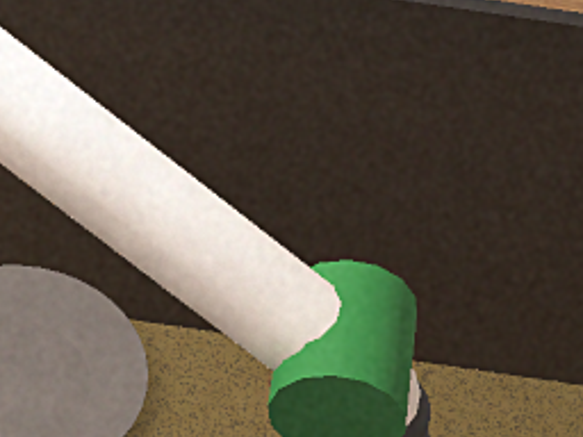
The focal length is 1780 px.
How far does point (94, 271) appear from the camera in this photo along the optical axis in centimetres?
204.0

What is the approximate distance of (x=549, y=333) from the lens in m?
2.078

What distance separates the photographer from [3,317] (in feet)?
5.274

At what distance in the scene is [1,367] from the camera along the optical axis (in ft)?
5.155

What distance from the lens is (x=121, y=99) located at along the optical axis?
183.4 cm

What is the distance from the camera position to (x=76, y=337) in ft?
5.265
